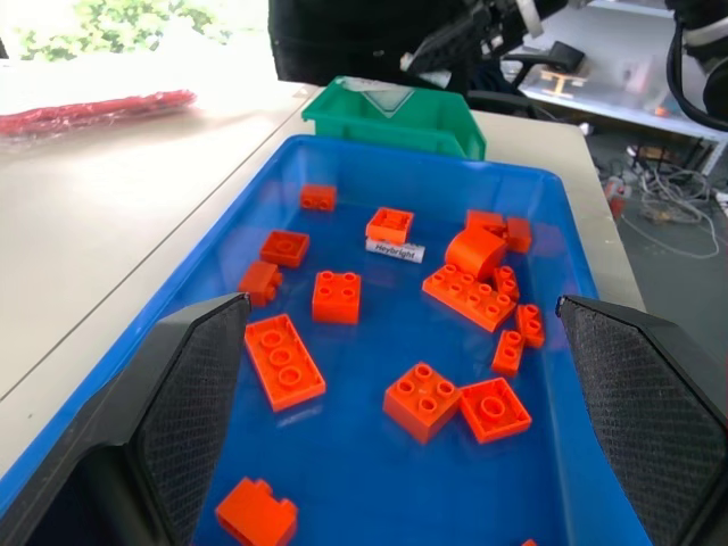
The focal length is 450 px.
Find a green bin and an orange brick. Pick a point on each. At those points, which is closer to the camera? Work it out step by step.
Green bin: at (433, 120), depth ≈ 48.2 cm
Orange brick: at (423, 398), depth ≈ 22.6 cm
Depths: 22.6 < 48.2
Closer to the camera: orange brick
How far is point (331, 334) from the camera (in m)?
0.279
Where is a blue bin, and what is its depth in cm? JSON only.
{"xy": [362, 482], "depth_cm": 20.9}
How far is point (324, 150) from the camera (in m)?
0.386
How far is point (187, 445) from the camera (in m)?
0.068
